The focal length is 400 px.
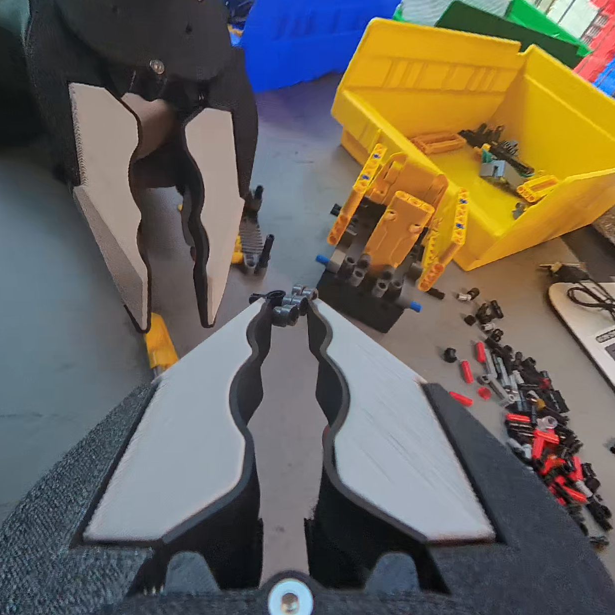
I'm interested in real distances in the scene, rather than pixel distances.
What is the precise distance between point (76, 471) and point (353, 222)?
10.02 inches

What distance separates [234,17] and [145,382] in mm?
491

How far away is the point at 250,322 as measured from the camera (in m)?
0.119

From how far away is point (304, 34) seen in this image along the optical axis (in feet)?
1.401

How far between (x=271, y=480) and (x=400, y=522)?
13.5 centimetres

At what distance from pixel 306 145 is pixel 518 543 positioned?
0.393 m

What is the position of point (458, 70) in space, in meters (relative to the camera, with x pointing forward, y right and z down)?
(0.459, 0.159, -0.248)

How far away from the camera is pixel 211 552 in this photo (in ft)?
0.217

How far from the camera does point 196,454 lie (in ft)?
0.243

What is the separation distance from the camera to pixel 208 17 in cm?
19.5

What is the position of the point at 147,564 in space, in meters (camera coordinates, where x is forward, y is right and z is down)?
(0.055, -0.024, 0.038)

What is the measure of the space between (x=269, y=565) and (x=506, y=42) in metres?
0.560

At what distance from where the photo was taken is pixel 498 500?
6.7 cm

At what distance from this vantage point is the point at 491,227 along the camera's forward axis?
1.006ft

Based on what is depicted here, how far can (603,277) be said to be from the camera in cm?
43.4

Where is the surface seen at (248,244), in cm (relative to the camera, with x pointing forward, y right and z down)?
(27.4, -4.0, -4.0)

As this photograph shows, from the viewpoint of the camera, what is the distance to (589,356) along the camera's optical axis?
336 mm

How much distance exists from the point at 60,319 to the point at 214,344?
13.9cm
